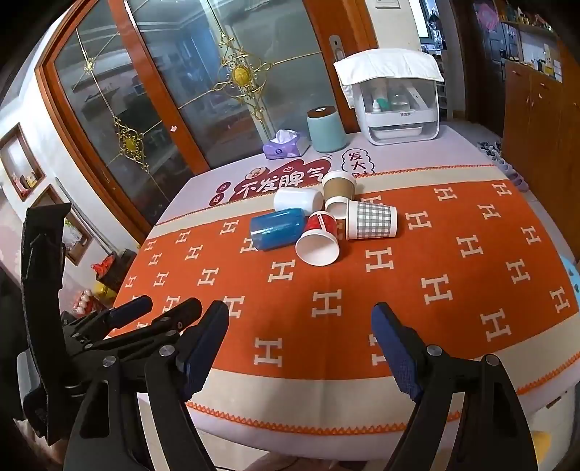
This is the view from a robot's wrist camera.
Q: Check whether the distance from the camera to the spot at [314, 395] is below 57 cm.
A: yes
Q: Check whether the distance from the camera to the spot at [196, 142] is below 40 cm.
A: no
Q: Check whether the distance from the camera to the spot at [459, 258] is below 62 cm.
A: yes
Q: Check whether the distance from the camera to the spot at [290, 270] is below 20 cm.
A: no
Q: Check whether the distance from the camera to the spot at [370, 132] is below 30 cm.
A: no
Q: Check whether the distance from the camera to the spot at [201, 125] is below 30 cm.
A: no
